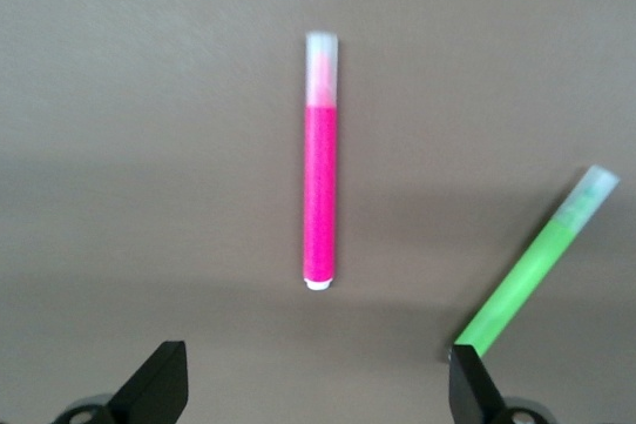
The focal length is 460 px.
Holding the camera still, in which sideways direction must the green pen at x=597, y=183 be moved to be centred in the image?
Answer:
left
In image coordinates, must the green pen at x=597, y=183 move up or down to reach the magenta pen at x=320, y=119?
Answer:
up
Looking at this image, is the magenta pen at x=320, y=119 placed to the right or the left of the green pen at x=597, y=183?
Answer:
left
